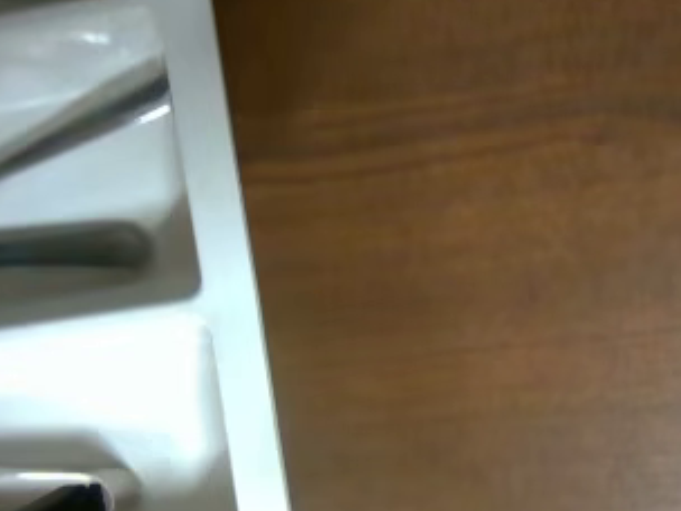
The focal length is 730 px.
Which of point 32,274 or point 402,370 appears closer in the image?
point 402,370

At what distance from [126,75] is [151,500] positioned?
174 millimetres

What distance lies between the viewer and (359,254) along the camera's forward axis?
288mm

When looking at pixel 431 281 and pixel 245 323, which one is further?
pixel 431 281

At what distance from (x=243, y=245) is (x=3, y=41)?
118mm

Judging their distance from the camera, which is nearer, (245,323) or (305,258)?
(245,323)

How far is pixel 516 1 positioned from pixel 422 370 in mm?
147

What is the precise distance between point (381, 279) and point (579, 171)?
8.7 cm

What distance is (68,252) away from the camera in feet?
1.045

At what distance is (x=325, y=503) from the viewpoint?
0.969 feet

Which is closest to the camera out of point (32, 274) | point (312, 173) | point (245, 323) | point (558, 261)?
point (245, 323)

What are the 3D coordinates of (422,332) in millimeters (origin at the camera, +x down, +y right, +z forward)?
(30, 32, 283)

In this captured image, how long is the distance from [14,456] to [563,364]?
0.763 ft

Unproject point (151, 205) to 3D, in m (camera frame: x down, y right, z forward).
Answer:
(-0.020, -0.075, 0.309)

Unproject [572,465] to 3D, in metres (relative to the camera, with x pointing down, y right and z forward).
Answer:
(0.081, 0.089, 0.270)

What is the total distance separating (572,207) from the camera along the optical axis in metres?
0.267

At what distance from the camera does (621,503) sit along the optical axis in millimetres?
266

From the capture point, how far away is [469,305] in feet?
0.912

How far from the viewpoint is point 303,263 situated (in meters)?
0.294

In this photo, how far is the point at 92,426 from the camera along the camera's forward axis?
0.319m

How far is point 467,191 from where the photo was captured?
0.277m

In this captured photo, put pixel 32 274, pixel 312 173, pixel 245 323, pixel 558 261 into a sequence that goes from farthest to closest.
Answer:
1. pixel 32 274
2. pixel 312 173
3. pixel 558 261
4. pixel 245 323

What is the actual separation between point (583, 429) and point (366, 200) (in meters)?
0.122
